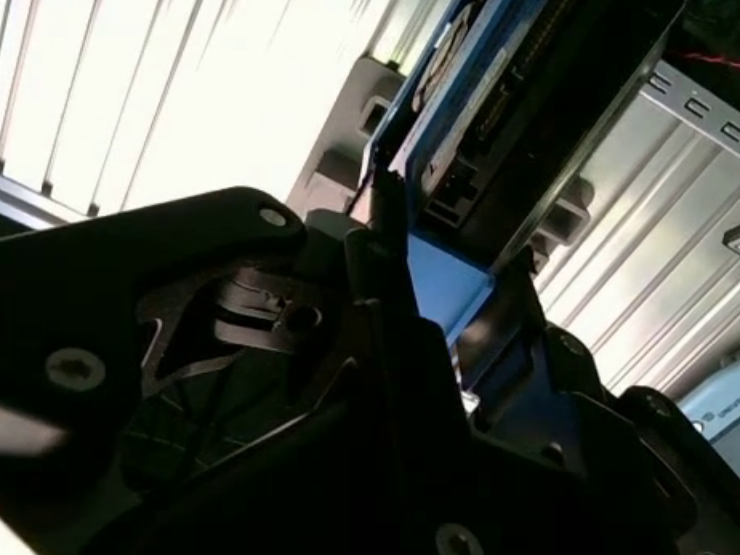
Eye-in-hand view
[INFO] camera proximity the disk at 529,51 vs the spot at pixel 106,498: The spot at pixel 106,498
[INFO] camera proximity the spot at pixel 249,243 vs the spot at pixel 471,120: The spot at pixel 249,243
[INFO] camera proximity the spot at pixel 250,19 vs the spot at pixel 537,39: The spot at pixel 537,39
